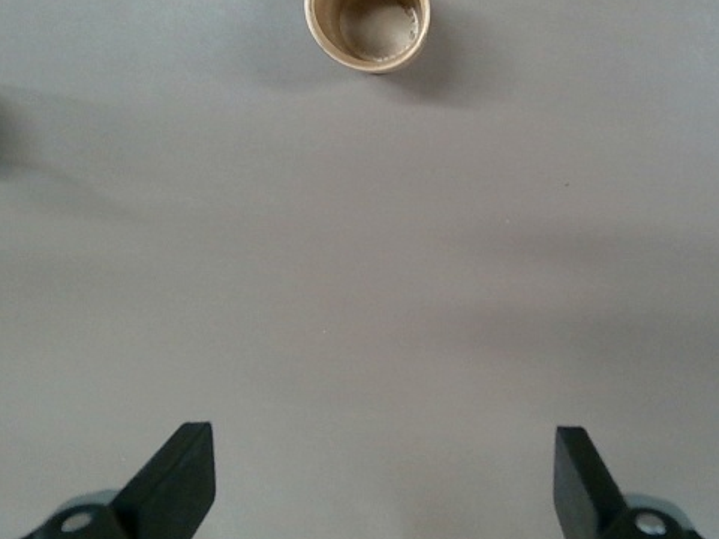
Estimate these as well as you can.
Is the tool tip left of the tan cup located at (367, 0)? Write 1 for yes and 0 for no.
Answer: 0
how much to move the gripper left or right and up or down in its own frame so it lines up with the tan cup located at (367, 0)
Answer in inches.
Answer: 1.5 in to the left, 8.3 in up
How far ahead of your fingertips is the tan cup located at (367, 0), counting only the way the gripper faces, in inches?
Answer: roughly 13.4 in
